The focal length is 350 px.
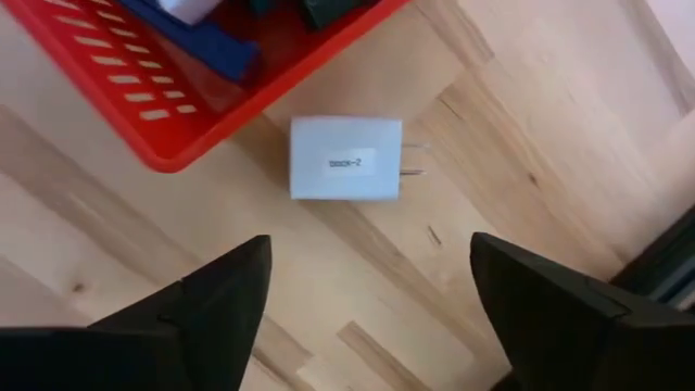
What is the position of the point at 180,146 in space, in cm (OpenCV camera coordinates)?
(-5.6, -1.6, 12.1)

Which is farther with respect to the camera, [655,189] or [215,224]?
[655,189]

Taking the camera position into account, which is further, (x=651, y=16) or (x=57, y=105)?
(x=651, y=16)

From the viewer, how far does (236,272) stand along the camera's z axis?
0.262 ft

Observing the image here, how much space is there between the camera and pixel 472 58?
0.17 metres

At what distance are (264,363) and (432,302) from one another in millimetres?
99

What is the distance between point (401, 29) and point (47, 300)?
0.22 meters

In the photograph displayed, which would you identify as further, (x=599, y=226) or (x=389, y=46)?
(x=599, y=226)

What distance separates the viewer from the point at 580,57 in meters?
0.18

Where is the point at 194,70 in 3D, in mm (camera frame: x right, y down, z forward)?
(-65, -53, 152)

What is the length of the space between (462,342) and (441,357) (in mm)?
15

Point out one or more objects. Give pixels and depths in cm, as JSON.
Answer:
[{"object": "white block", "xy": [345, 159], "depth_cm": 14.9}]

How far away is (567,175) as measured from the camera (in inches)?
7.54

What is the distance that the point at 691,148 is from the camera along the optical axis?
0.648 feet

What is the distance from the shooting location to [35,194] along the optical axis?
16.1 centimetres

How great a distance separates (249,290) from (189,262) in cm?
10.6

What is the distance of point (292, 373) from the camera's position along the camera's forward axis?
196mm

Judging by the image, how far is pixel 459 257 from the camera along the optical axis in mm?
193
